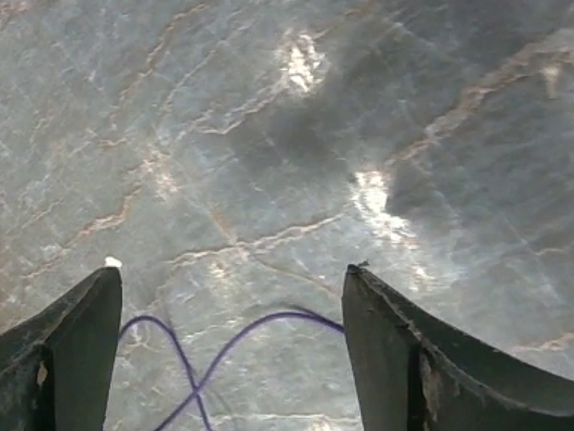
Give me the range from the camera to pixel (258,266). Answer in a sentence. The z-distance from the camera to pixel (258,266) is 0.193m.
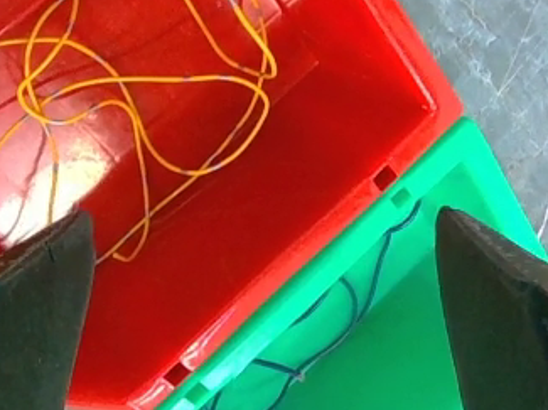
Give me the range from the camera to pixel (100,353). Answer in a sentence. The z-distance from the camera to pixel (100,353) is 0.226m.
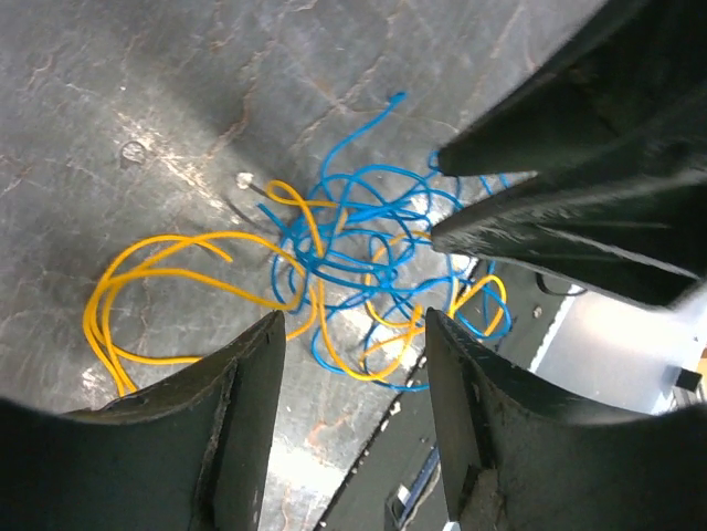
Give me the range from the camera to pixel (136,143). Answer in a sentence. The z-distance from the camera to pixel (136,143) is 0.147m.
